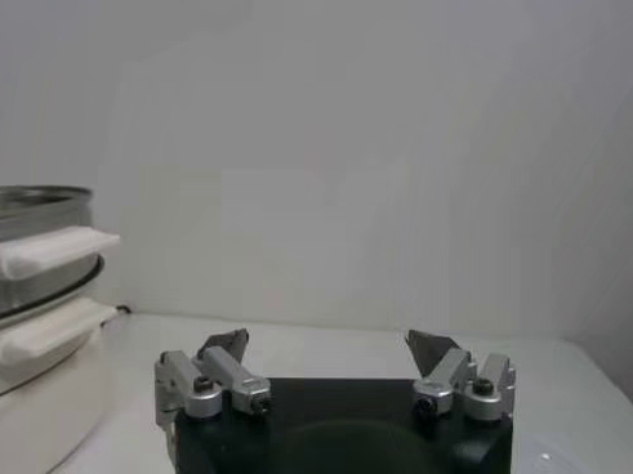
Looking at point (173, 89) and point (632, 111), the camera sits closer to point (632, 111).
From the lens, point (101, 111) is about 62 cm away.
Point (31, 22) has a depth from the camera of 61 cm.
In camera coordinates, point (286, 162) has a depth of 57 cm.
